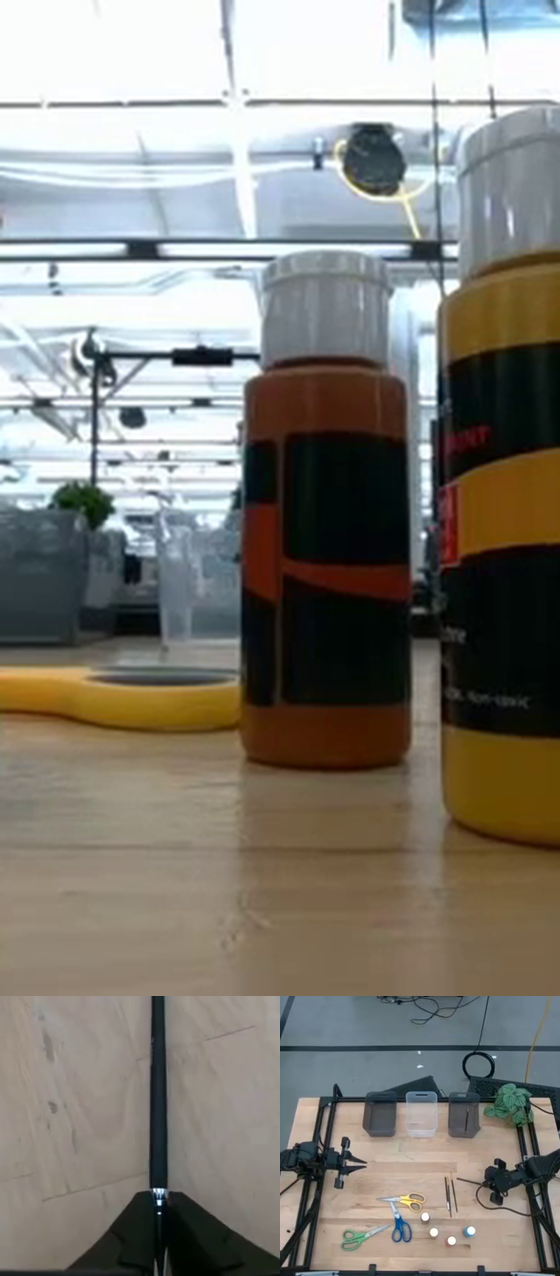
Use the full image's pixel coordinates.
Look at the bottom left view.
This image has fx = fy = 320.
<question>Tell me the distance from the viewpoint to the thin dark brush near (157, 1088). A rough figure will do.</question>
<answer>0.12 m.</answer>
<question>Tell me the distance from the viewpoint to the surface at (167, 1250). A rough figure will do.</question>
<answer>0.09 m.</answer>
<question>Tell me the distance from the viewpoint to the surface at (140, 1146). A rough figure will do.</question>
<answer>0.12 m.</answer>
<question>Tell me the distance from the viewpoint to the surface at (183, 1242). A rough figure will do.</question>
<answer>0.08 m.</answer>
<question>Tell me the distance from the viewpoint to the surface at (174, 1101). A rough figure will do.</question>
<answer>0.12 m.</answer>
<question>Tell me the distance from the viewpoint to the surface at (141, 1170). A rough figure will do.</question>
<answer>0.12 m.</answer>
